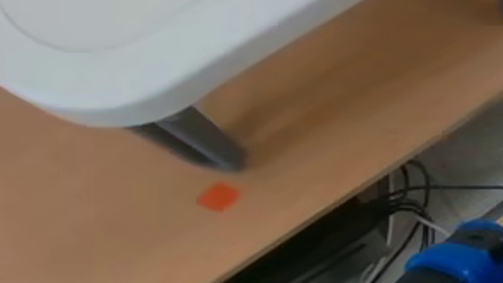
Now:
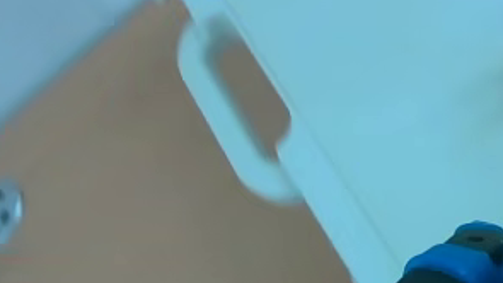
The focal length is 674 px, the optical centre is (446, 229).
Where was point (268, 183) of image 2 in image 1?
out of view
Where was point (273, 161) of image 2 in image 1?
out of view
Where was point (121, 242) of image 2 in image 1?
out of view
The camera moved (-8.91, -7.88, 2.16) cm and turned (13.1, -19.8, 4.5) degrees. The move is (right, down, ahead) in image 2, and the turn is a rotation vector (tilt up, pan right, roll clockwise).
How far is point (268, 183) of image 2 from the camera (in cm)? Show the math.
Same point in image 1: out of view, so can't triangulate
Estimated depth: about 36.1 cm
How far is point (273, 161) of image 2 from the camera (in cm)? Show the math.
Same point in image 1: out of view, so can't triangulate
Estimated depth: about 36.2 cm
